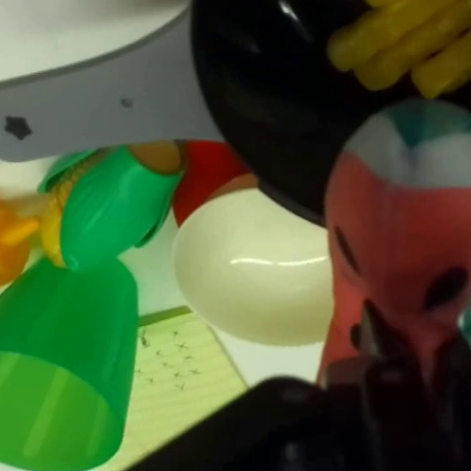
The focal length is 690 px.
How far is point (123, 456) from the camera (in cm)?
41.0
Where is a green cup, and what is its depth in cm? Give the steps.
Position in the image: (31, 377)
Edges: (24, 468), (40, 261)
Apparent size = √((40 − 24)² + (468 − 261)²) = 208 px
Actual size ≈ 9.0 cm
Depth = focal length × actual size ÷ apparent size = 690 × 9.0 ÷ 208 = 29.9 cm
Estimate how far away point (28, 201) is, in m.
0.306
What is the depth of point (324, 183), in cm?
20.0
